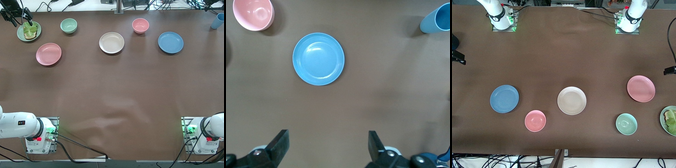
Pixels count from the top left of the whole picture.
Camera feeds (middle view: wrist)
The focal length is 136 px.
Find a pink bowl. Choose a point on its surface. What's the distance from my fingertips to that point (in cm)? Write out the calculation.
Where the fingertips would meet: at (329, 133), depth ≈ 16.4 cm
Pink bowl: at (253, 14), depth ≈ 50.5 cm
Forward = object depth − fingertip depth = 50.5 − 16.4 = 34.1 cm
Right of the fingertips ≈ -31.1 cm
Down from the fingertips ≈ -32.5 cm
Straight-line distance = √(forward² + right² + down²) = √(34.1² + (-31.1)² + (-32.5)²) = 56.4 cm
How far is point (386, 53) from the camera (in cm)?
53.0
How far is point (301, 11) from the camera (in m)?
0.509
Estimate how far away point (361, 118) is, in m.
0.582
